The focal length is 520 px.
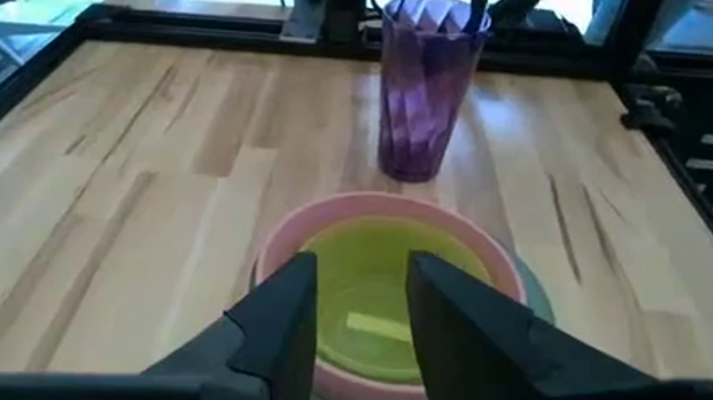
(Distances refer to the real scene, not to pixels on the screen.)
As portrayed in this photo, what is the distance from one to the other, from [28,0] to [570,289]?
10.095 ft

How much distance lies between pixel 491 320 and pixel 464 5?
17.31 inches

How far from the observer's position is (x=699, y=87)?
28.34 inches

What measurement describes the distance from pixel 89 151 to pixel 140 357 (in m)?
0.262

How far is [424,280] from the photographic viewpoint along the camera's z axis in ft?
0.302

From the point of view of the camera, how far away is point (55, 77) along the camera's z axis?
620 mm

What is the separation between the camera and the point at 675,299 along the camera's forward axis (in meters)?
0.436

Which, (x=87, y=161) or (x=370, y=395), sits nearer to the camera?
(x=370, y=395)

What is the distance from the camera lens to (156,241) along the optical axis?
16.90 inches

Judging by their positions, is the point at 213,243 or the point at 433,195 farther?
the point at 433,195

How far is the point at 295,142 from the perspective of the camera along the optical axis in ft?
1.827

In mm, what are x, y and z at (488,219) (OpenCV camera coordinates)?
(119, 17, 489)

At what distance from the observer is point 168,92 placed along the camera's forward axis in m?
0.616

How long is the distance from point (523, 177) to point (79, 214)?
0.429m

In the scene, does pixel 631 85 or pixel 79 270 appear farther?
pixel 631 85

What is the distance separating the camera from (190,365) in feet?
0.197

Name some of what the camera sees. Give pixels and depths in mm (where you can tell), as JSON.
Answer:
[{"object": "lime-green bowl", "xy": [396, 273]}, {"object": "pink bowl", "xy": [290, 240], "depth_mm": 325}]

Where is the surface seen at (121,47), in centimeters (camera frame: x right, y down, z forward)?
(-33.0, -21.4, 69.9)
